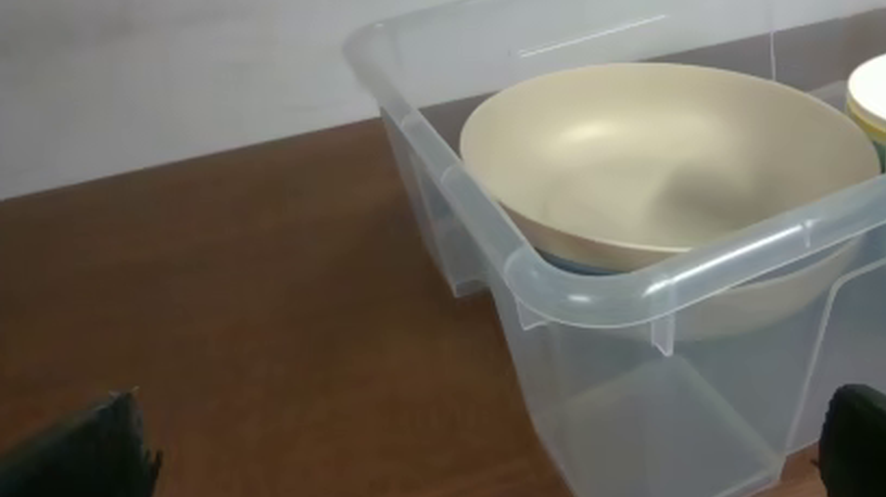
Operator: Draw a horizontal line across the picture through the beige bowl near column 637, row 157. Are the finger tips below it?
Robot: yes
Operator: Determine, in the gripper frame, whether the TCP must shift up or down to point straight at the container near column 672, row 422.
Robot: down
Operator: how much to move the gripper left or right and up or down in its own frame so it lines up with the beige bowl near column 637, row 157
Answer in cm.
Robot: 8.6 cm right, then 10.5 cm down
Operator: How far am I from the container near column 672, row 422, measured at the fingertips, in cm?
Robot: 14.0 cm
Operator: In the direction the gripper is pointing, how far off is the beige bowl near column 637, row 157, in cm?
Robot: 31.8 cm
